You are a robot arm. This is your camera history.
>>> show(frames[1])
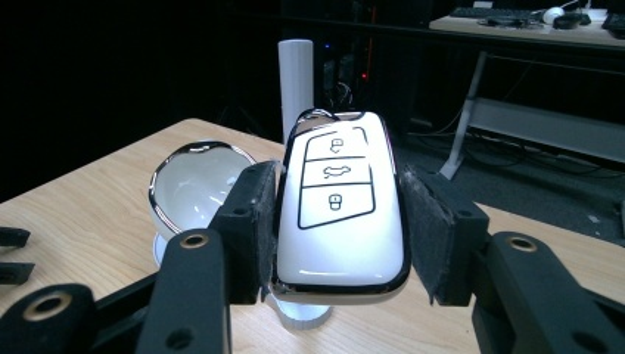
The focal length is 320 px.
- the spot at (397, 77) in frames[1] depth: 66.6 inches.
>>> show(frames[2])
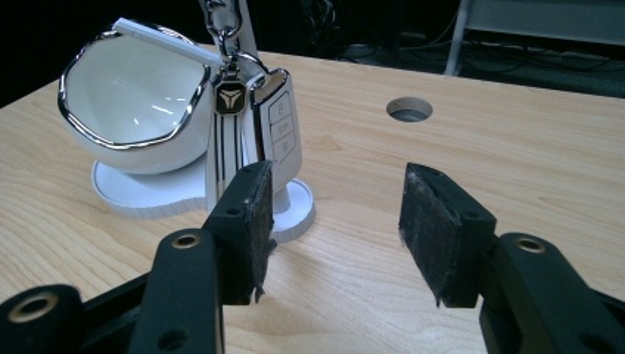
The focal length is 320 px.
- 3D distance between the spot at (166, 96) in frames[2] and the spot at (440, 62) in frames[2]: 66.0 inches.
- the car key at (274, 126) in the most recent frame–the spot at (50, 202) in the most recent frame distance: 11.0 inches.
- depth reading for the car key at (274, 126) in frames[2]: 6.9 inches.
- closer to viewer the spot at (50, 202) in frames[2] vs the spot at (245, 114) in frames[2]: The spot at (245, 114) in frames[2].
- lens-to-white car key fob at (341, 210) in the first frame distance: 3.7 inches.
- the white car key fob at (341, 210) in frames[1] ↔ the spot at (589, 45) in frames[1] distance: 40.7 inches.
